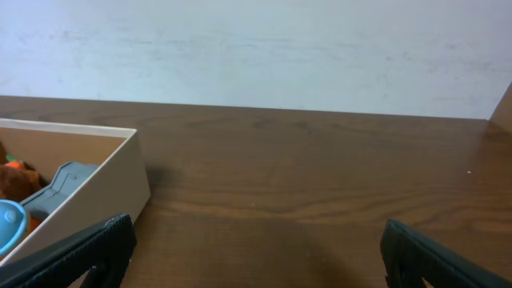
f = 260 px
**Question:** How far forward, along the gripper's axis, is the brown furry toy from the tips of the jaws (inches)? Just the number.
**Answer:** 6.3

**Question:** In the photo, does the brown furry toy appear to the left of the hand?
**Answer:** Yep.

